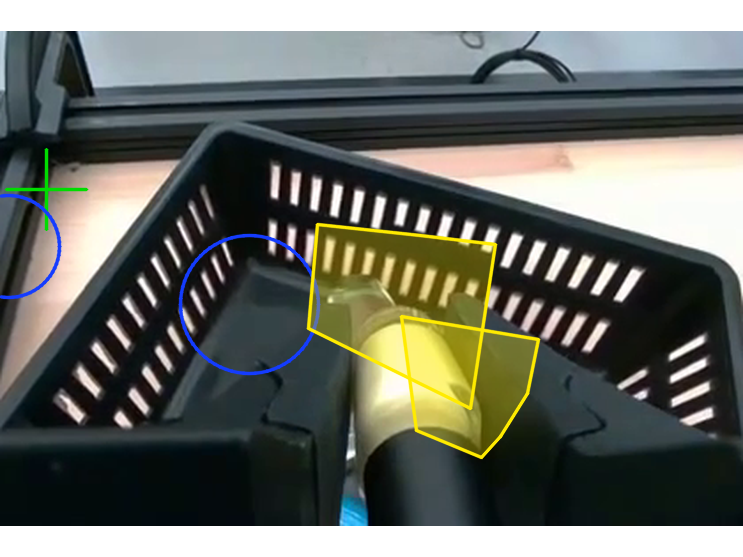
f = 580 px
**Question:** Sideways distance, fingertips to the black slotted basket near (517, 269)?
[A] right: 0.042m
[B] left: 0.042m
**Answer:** [A] right: 0.042m

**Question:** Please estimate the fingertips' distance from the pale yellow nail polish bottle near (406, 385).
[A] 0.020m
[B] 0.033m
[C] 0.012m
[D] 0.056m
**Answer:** [B] 0.033m

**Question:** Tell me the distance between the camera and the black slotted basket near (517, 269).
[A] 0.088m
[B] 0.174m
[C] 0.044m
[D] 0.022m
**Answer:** [B] 0.174m

